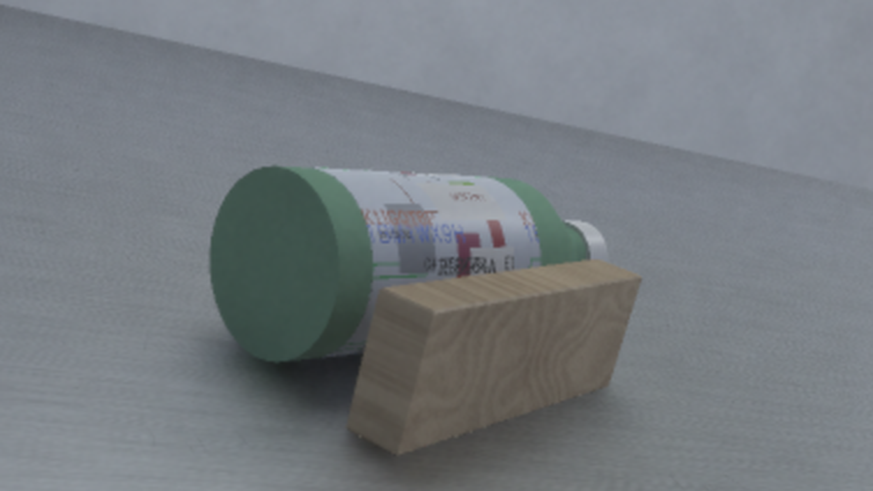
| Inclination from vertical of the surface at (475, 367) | 0 degrees |
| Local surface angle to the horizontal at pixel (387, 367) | 90 degrees |
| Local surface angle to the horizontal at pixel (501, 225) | 47 degrees |
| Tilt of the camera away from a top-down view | 77 degrees |
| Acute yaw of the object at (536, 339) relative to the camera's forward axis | 32 degrees |
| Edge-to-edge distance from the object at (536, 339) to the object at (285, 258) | 0.8 cm |
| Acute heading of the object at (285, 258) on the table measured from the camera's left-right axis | 47 degrees |
